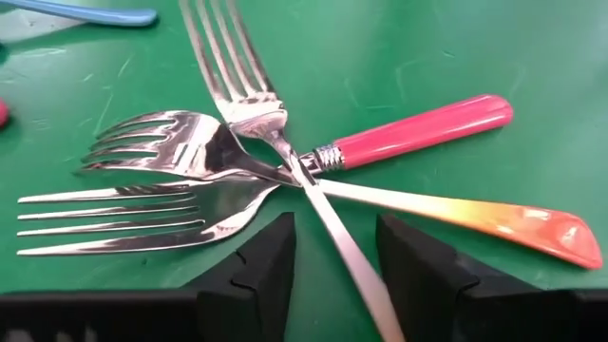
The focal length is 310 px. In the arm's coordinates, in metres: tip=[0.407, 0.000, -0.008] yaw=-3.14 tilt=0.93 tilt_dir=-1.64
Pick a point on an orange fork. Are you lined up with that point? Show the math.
Orange fork: at (494, 220)
Where the gripper would land if lowered vertically: (335, 227)
Gap right in the image ≈ 0.050 m
Gap up in the image ≈ -0.002 m
Image right, in the arm's axes = (cos(yaw), sin(yaw)) = (cos(-3.14), sin(-3.14)) = (-1.000, -0.002)
Image up, in the arm's axes = (-sin(yaw), cos(yaw)) = (0.002, -1.000)
Move = gap right × image right + gap up × image up = 0.050 × (-1.000, -0.002) + (-0.002) × (0.002, -1.000) = (-0.050, 0.002) m
New position = tip + move = (0.407, 0.000) + (-0.050, 0.002) = (0.357, 0.002) m
Distance to move = √((-0.050)² + 0.002²) = 0.050 m
Lined up (within 0.02 m)? 0.050 ≥ 0.02, so no
